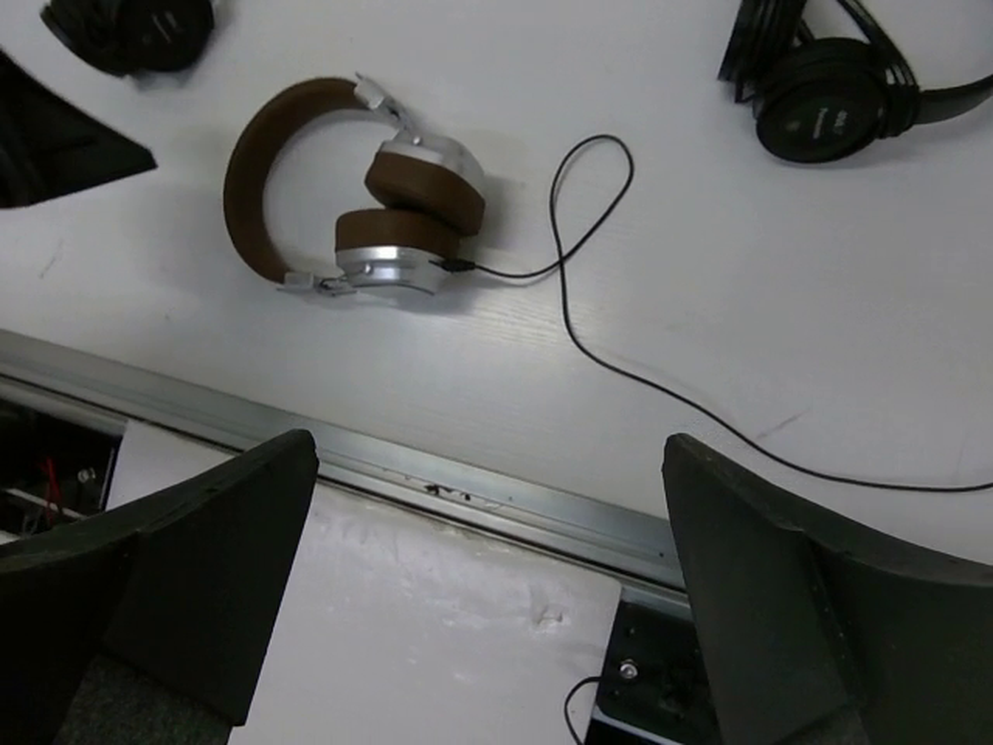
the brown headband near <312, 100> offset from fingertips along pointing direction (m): 0.35
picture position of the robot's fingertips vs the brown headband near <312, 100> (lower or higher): lower
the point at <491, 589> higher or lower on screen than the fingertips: lower
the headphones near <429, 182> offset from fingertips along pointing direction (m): 0.24
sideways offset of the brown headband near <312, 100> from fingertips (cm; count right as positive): -14
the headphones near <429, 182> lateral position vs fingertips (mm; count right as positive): -45
